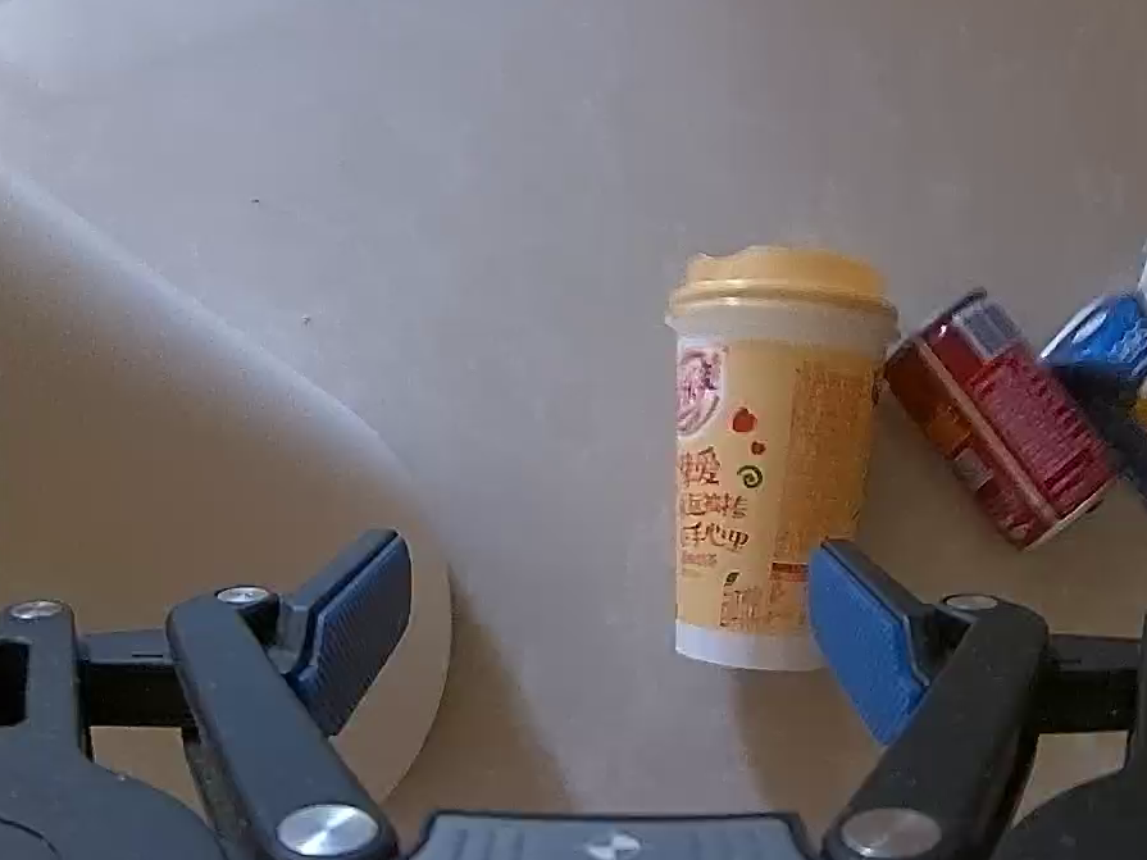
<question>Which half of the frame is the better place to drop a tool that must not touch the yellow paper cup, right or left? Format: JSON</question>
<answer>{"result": "left"}</answer>
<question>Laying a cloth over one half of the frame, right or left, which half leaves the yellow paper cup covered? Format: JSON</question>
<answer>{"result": "right"}</answer>
